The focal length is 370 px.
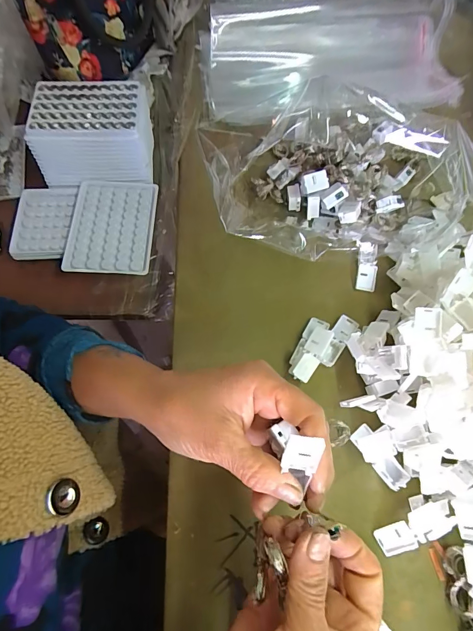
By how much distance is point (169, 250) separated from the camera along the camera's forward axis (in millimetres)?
447

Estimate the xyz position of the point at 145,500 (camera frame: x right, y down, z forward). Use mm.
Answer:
(-97, 199, 397)

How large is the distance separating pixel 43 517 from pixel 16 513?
0.055 feet

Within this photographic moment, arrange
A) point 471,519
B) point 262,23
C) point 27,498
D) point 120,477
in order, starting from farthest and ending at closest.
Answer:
point 262,23 > point 120,477 > point 471,519 > point 27,498

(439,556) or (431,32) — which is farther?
(431,32)

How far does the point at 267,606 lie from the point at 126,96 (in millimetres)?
500

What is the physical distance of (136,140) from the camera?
1.371 ft

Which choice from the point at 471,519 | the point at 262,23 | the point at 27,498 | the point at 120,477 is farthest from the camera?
the point at 262,23

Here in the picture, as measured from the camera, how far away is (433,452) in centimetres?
30.3

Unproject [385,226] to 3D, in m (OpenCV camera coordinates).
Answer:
(0.162, -0.097, 0.402)

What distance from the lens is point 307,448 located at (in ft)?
0.65

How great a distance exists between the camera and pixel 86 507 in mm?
266

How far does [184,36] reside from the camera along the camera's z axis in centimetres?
54.6

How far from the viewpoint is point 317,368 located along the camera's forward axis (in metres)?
0.35

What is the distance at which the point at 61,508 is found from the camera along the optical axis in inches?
9.75

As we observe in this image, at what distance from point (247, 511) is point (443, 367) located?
192 mm

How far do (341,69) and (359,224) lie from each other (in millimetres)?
266

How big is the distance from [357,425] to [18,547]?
0.27m

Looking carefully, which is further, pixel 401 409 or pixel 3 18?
pixel 3 18

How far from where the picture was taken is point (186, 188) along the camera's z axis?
43.7 cm

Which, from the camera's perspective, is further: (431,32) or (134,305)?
(431,32)

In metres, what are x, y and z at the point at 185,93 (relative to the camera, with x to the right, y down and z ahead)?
(-0.069, -0.301, 0.501)

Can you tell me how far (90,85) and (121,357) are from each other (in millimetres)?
354
